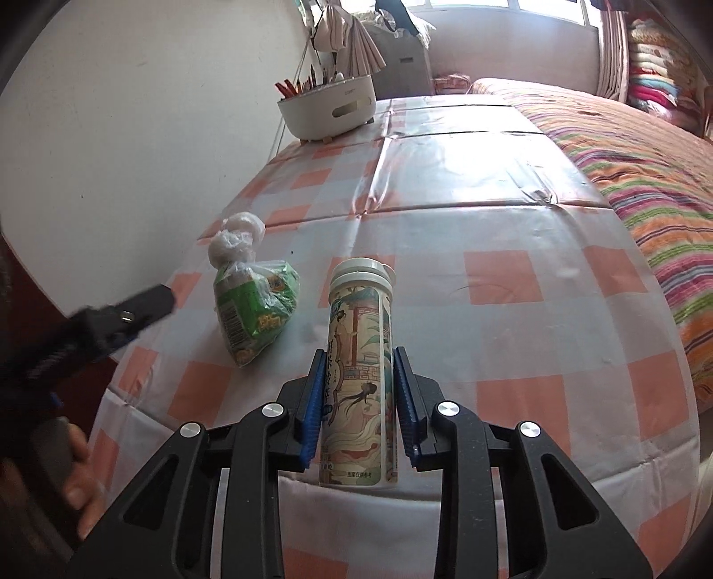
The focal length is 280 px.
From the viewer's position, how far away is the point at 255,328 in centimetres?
17.5

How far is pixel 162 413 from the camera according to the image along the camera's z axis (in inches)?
6.74

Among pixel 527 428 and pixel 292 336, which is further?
pixel 292 336

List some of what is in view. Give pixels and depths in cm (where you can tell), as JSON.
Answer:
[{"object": "striped blanket", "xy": [645, 178]}, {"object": "white cap", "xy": [361, 279], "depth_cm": 12.7}]

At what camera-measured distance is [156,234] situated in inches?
18.39

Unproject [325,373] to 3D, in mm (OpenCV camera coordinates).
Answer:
(-13, 33, 108)

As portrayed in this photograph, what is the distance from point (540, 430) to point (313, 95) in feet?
1.883

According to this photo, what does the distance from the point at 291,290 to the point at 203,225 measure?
1.817 feet

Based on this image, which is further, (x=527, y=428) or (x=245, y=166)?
(x=245, y=166)

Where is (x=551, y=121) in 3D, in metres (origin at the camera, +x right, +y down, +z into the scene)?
(0.434, -0.383, 0.408)

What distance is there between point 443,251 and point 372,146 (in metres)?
0.304

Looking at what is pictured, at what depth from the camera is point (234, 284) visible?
17.4 cm

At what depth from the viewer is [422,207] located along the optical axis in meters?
0.265

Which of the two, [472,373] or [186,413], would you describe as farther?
[186,413]

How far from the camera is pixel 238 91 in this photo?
24.76 inches

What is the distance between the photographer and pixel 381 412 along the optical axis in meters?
0.092

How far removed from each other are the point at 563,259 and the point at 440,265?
0.108 metres

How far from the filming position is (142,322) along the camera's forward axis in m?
0.107
